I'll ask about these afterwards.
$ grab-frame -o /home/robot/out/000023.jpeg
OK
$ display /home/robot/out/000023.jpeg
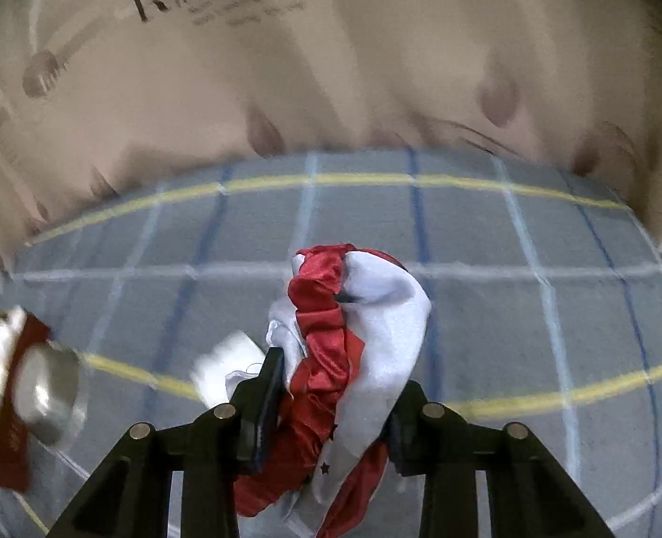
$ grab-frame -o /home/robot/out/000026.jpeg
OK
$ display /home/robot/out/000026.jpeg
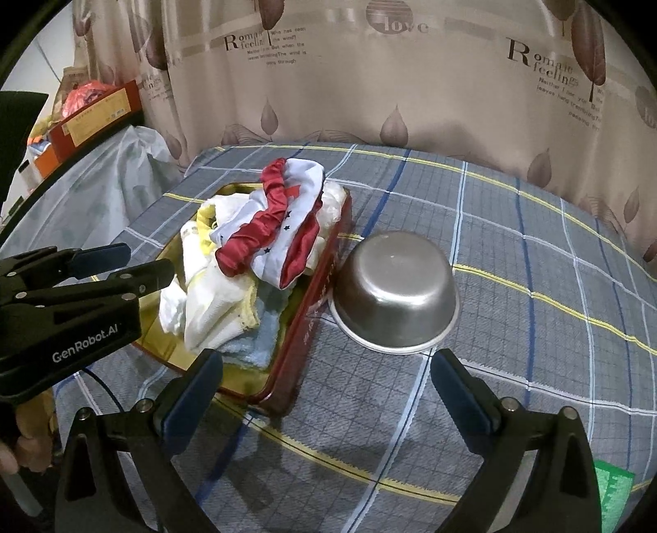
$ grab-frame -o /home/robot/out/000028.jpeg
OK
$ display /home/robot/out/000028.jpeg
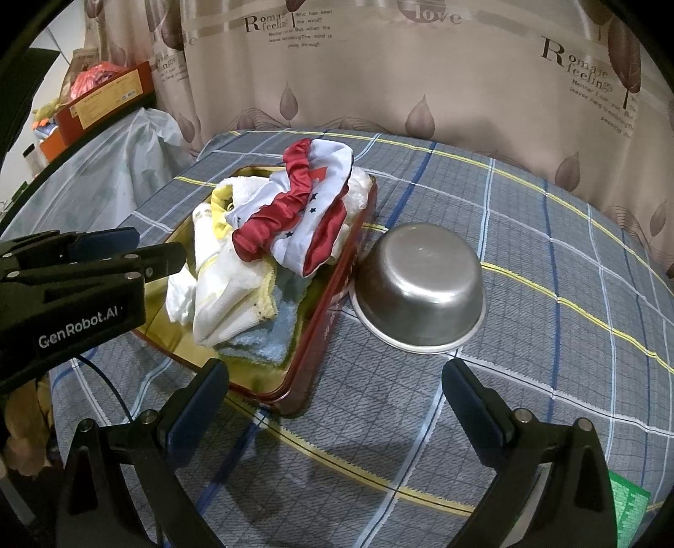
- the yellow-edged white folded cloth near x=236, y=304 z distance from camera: 15.6 cm.
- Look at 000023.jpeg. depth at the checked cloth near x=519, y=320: 17.3 cm.
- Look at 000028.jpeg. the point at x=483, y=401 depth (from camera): 6.9 cm.
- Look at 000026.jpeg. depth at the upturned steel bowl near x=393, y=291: 18.6 cm.
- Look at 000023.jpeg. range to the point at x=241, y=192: 30.0 cm.
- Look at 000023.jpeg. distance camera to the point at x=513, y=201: 24.6 cm.
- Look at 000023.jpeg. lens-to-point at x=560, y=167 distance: 27.6 cm.
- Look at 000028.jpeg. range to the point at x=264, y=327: 17.0 cm.
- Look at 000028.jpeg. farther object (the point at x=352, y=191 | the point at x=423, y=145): The point at x=423, y=145.
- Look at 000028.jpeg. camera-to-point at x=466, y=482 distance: 12.0 cm.
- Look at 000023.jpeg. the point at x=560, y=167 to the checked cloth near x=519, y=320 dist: 26.1 cm.
